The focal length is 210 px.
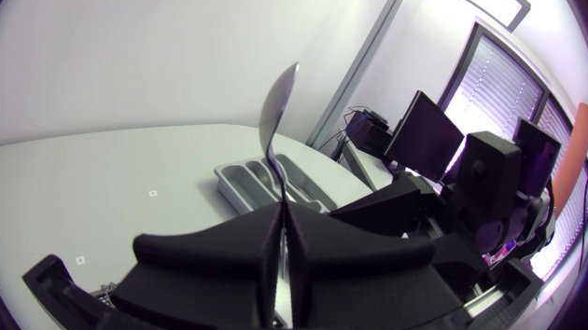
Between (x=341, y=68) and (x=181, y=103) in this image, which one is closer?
(x=181, y=103)

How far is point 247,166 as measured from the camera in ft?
1.92

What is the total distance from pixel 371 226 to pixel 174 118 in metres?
0.69

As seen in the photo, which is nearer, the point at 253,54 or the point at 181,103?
the point at 181,103

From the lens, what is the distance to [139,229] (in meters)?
0.31

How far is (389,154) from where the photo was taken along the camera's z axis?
1.19m

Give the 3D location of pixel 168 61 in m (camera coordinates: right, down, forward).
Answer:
(-0.353, -0.287, 0.468)

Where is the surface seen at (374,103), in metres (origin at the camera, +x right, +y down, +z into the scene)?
(0.755, -0.555, 1.805)

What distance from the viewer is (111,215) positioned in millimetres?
288

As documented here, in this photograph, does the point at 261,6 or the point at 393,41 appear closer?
the point at 261,6

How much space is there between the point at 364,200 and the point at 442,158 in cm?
156.5

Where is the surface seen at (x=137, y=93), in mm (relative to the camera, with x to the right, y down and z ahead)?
(-443, -196, 455)

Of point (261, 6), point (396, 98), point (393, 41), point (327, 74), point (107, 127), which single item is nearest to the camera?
point (107, 127)

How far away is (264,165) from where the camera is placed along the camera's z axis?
0.60m

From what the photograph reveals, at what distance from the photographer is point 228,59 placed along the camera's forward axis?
61.8 centimetres

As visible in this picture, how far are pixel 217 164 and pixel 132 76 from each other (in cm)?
35.9

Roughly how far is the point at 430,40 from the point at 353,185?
1.73m

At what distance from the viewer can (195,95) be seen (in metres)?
0.62

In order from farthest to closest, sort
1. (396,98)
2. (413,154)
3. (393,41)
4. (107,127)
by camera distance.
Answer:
(396,98)
(393,41)
(413,154)
(107,127)

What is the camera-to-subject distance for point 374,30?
0.73 meters

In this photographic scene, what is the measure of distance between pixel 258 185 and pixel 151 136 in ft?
1.17

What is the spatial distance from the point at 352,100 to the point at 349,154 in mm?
540

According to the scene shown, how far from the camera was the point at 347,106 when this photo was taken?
155.3 centimetres
